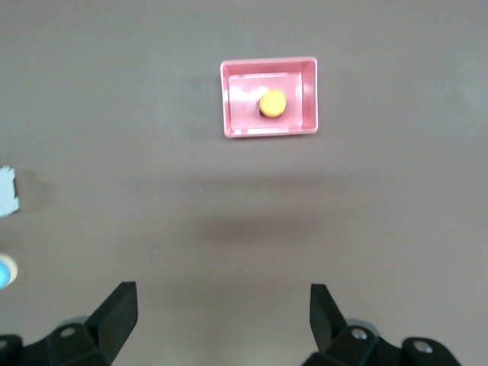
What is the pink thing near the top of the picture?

It is a shallow, open plastic tray or bin.

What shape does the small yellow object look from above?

The yellow object looks round.

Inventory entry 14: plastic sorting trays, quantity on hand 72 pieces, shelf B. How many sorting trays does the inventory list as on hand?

72 pieces

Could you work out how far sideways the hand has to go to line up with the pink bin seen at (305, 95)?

11.4 centimetres right

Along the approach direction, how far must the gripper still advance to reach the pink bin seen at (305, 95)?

35.2 centimetres

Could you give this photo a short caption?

Robot gripper above a gray tabletop

